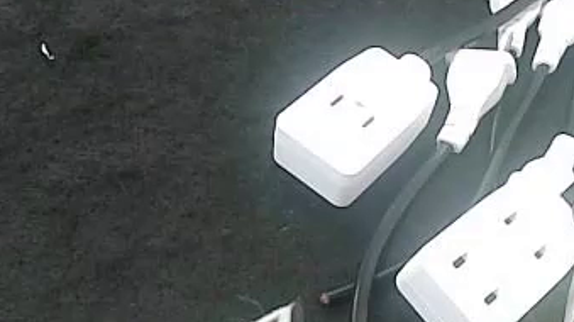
### If the single socket block near column 356, row 126 and the double socket block near column 495, row 270 traded places in a tray, with the double socket block near column 495, row 270 moving to where the single socket block near column 356, row 126 is, which way in the image would the double socket block near column 495, row 270 move, left or right?
left

### In the camera view, does sliding the double socket block near column 495, row 270 away from the single socket block near column 356, row 126 mean moving it left or right?
right

